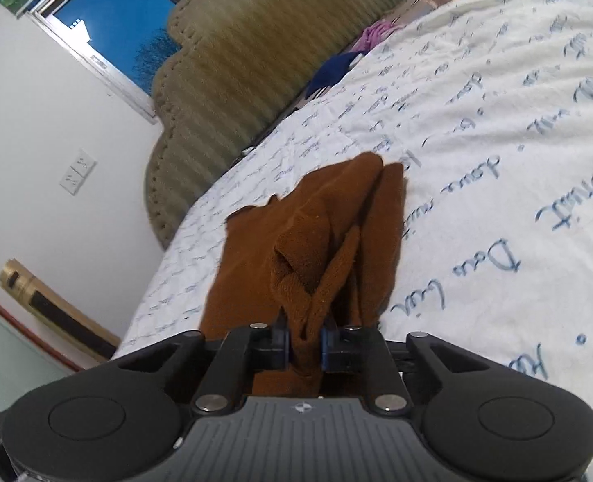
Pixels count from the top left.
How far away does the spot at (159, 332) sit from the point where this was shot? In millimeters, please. Looks like 465 mm.
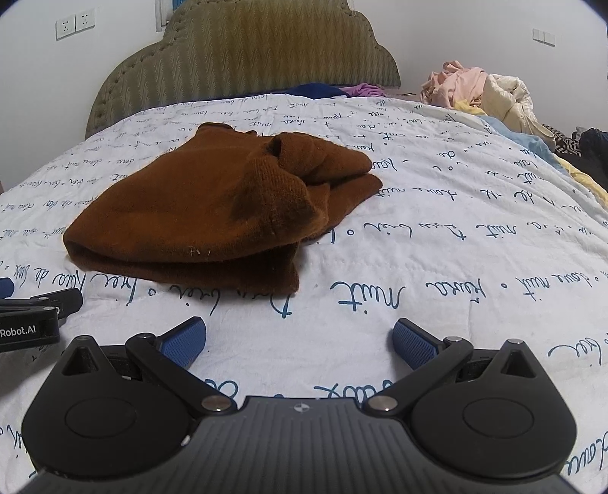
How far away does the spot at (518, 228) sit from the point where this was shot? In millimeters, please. Looks like 207 mm.
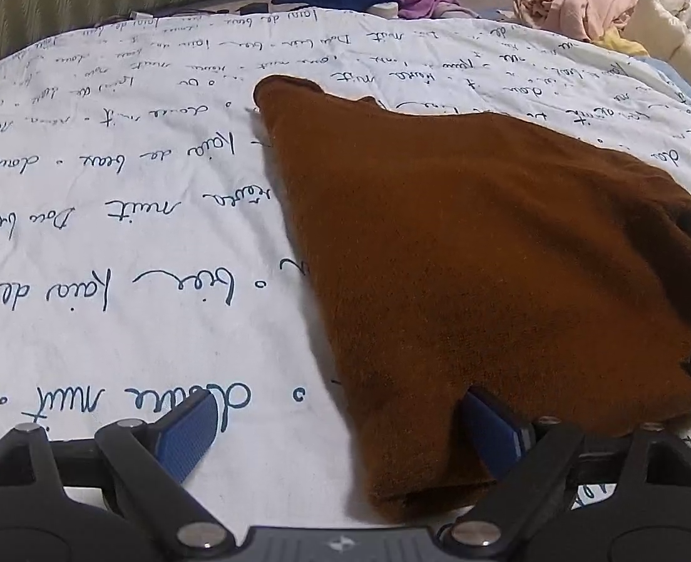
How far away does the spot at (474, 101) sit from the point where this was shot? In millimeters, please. Looks like 411 mm.
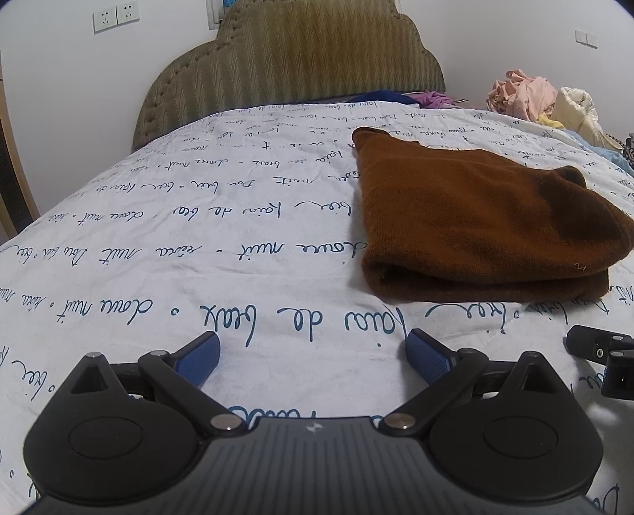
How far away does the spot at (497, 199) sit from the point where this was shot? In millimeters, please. Looks like 194 mm.
